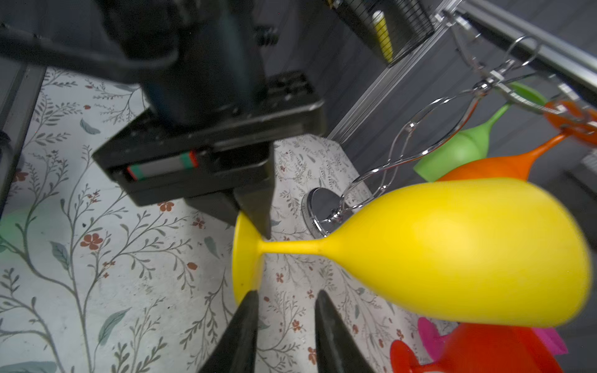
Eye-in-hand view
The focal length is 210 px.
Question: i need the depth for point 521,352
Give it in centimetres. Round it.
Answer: 22 centimetres

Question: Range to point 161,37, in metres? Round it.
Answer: 0.07 metres

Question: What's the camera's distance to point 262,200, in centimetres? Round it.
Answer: 11 centimetres

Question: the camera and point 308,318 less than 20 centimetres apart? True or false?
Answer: false

